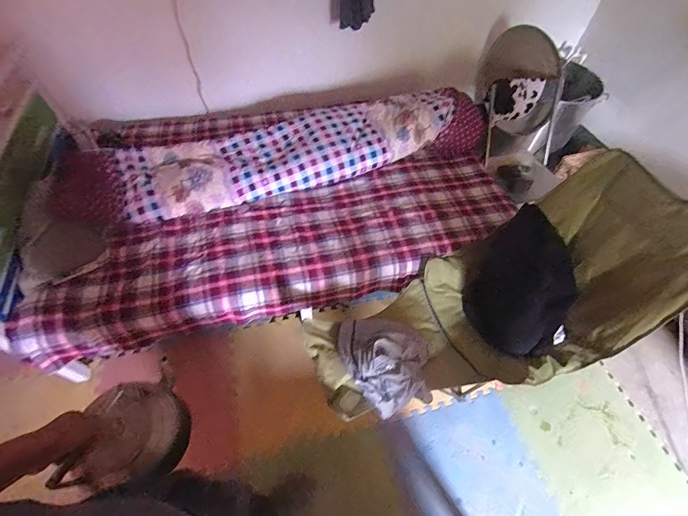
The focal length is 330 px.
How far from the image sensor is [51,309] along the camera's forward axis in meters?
0.991

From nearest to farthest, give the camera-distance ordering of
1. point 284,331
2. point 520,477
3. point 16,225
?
point 16,225 → point 520,477 → point 284,331

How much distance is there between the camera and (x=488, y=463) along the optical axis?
4.128ft

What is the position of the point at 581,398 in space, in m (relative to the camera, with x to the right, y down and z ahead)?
(0.979, 0.579, 1.356)

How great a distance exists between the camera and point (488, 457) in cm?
127.0

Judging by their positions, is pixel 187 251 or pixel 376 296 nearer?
pixel 187 251

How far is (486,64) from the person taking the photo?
1.740 meters

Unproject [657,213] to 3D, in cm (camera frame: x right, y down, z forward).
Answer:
(91.6, -12.9, 96.2)

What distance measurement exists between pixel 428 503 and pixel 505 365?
580 millimetres

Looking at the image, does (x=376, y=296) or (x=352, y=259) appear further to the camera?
(x=376, y=296)

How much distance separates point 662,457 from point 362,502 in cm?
113.9

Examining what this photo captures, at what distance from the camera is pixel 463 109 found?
1.465 metres

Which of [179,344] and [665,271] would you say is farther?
[179,344]

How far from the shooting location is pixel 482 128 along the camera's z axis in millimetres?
1483

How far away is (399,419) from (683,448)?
3.551ft

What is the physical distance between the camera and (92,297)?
105.1cm

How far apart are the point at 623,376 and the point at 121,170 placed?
221.8 cm

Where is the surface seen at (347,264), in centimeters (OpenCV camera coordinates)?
(1.2, 2.5, 125.7)

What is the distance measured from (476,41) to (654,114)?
0.932 meters

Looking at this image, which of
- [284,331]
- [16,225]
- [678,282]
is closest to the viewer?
[678,282]

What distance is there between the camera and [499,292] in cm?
120.2

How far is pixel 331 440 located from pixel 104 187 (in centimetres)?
123.8

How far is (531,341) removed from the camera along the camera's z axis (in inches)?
43.43
